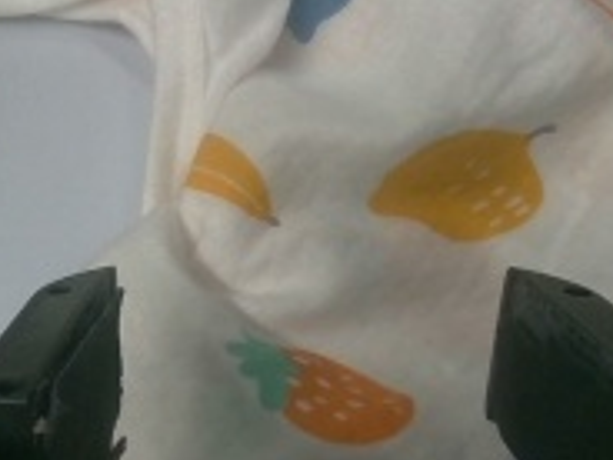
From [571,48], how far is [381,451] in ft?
0.27

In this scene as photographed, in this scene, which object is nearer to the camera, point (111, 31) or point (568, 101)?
point (568, 101)

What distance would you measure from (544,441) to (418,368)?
0.173ft

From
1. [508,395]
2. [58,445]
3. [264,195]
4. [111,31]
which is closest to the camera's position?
[58,445]

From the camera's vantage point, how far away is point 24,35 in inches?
7.51

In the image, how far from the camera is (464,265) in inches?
5.83

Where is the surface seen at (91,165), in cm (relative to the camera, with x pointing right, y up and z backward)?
(-5.1, 1.6, -17.1)

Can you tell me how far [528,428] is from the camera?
0.299 ft

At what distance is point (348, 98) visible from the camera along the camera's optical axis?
146 millimetres

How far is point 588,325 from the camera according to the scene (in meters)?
0.08

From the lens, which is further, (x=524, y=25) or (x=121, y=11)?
(x=121, y=11)

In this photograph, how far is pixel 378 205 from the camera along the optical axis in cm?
14.4

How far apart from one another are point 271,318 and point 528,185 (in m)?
0.06

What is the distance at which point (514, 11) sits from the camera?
14.5 cm

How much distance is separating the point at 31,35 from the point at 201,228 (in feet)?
0.29

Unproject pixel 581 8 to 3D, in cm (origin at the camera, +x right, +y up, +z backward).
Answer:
(5.1, 4.2, -14.6)

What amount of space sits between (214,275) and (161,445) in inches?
1.32

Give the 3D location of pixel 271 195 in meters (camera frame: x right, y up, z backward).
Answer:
(-0.007, 0.007, -0.139)

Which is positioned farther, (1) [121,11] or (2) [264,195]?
(1) [121,11]

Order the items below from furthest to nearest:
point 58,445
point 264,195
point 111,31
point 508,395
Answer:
point 111,31, point 264,195, point 508,395, point 58,445

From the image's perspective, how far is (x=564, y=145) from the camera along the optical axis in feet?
0.51

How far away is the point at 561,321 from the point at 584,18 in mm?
81

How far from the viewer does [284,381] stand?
0.415 feet
